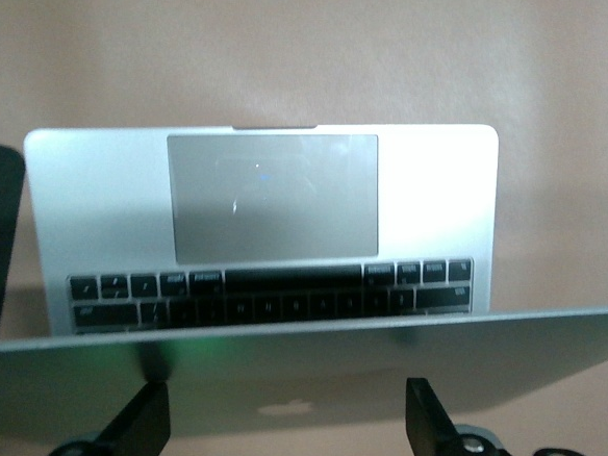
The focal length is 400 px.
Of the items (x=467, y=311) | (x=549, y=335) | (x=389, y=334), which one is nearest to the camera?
(x=389, y=334)

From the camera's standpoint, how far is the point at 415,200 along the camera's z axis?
0.276 metres

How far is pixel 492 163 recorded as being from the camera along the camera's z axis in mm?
279

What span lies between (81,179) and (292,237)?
0.452ft

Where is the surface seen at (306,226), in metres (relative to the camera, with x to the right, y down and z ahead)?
(0.002, -0.001, 0.272)

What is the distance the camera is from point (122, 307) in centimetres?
26.9

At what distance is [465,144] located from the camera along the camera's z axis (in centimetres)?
27.5

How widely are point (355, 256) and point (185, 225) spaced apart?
0.378 ft

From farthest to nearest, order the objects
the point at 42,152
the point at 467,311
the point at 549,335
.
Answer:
the point at 467,311 → the point at 42,152 → the point at 549,335

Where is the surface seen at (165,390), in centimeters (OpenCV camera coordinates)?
(-5.1, 5.9, 14.7)

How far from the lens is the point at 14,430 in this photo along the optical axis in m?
0.231

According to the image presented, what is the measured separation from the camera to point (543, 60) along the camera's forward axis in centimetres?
27.5

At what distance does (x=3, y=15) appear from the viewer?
24.6 centimetres

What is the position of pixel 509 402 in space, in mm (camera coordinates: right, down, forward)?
(161, 137, 307)

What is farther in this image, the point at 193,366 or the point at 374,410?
the point at 374,410

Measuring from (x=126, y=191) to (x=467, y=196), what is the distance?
0.750ft

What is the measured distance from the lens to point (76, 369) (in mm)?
133

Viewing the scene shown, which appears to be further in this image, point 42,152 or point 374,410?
point 374,410

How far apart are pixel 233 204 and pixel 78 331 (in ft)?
0.438

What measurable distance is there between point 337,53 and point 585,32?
0.571 feet

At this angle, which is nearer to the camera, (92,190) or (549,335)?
(549,335)

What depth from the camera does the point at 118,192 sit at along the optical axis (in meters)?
0.259

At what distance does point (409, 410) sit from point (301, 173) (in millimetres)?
167
